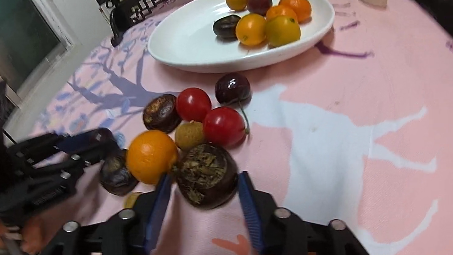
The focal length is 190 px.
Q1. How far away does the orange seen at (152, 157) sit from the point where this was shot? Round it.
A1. approximately 5 in

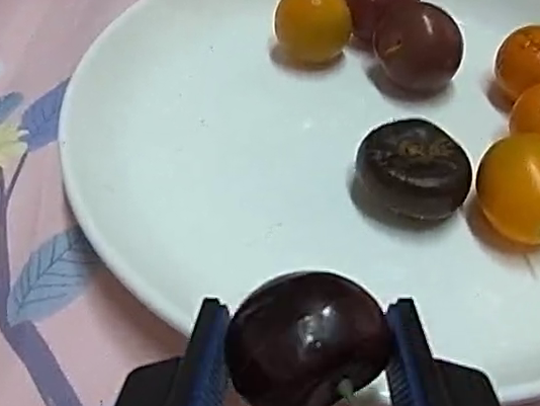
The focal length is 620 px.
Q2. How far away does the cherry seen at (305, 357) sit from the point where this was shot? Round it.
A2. approximately 4 in

